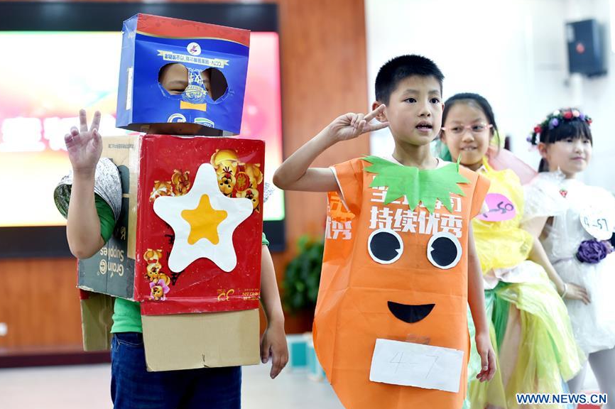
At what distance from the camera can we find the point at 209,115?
1.41m

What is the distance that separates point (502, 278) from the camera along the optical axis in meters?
2.26

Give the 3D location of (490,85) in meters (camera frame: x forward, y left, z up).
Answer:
(6.66, -1.80, 1.17)

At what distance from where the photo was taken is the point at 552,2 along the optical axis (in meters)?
6.89

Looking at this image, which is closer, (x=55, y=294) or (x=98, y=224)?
(x=98, y=224)

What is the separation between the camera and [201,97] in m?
1.40

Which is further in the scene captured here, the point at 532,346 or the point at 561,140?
the point at 561,140

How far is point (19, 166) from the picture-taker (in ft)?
16.3

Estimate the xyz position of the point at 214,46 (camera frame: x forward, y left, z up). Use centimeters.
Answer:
(141, 20, 33)

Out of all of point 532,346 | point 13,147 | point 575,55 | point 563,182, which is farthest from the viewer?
point 575,55

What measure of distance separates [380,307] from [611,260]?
1415 millimetres

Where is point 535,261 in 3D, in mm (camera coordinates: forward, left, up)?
(2432, -823, -206)

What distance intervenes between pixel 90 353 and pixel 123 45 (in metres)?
3.97

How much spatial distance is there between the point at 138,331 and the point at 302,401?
2592 mm

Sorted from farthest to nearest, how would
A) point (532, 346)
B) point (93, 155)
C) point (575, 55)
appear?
1. point (575, 55)
2. point (532, 346)
3. point (93, 155)

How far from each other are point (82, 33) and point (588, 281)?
160 inches

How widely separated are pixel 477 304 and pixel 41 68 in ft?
14.1

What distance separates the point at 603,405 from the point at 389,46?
4538mm

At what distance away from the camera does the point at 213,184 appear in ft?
4.38

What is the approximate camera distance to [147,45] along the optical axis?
1346mm

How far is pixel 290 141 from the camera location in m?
5.40

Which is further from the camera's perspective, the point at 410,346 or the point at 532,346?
the point at 532,346

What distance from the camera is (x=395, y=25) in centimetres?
643
